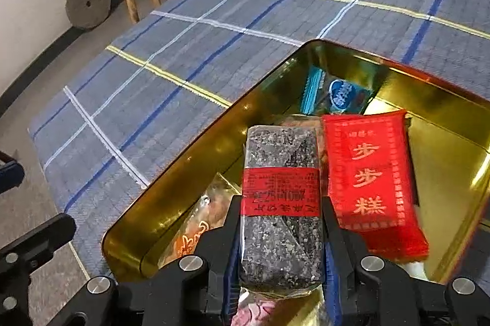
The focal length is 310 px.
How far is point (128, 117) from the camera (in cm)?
33.1
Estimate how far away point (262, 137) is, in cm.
11.5
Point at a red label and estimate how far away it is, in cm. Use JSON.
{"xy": [271, 191], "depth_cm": 10.1}
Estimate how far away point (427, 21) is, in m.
0.316
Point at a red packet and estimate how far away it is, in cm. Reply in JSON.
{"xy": [370, 189], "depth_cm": 17.7}
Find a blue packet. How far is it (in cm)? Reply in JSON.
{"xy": [326, 94], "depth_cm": 24.6}
